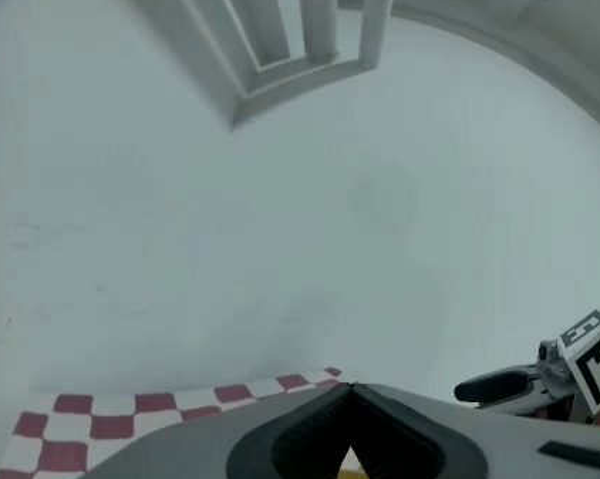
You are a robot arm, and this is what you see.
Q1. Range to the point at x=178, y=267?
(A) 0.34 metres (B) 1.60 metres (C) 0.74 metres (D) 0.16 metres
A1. C

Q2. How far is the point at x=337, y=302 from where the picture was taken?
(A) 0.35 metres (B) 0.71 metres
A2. B

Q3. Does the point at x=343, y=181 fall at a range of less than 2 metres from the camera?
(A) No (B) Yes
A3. B

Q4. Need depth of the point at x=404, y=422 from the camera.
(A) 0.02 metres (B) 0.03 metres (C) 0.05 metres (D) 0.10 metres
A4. C

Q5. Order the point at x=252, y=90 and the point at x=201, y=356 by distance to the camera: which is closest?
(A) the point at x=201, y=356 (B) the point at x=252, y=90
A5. A

